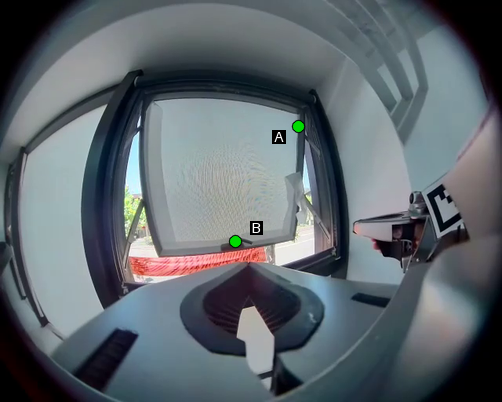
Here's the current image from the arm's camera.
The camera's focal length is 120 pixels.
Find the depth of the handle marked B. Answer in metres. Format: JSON {"result_m": 0.612}
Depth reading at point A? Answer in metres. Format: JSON {"result_m": 0.580}
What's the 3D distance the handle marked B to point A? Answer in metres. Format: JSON {"result_m": 0.728}
